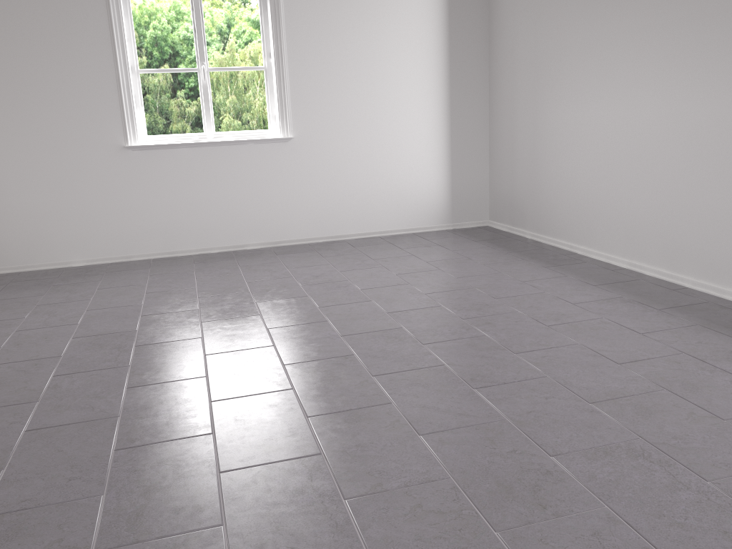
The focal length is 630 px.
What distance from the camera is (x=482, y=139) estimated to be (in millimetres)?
5438

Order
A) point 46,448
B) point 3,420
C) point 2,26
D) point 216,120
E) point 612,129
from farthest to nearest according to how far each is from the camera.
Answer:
point 216,120, point 2,26, point 612,129, point 3,420, point 46,448

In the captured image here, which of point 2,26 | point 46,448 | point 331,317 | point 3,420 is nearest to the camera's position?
point 46,448

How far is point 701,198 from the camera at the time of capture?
10.8ft

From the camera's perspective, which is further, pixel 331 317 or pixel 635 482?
pixel 331 317

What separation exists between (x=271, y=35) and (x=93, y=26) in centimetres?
126

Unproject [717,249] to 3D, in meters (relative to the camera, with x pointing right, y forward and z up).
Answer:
(1.78, 3.22, 0.13)

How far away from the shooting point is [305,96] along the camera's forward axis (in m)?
4.95

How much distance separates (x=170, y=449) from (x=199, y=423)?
17 centimetres

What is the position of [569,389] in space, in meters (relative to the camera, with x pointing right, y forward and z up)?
(0.72, 2.23, -0.41)

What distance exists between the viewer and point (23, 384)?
2520mm

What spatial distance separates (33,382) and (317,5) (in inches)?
138

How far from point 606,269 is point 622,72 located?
1.17m

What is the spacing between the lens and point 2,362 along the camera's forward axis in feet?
9.10

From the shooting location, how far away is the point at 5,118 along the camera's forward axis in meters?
4.42

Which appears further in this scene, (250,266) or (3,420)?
(250,266)

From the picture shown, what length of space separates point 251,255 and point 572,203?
7.75ft

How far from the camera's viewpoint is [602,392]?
2.20 meters

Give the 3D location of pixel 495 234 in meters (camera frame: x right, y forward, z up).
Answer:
(1.06, 5.18, 0.32)

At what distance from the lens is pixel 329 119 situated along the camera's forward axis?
5041mm

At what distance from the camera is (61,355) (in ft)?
9.28

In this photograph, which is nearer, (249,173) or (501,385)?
(501,385)

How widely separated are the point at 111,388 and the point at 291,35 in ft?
10.9
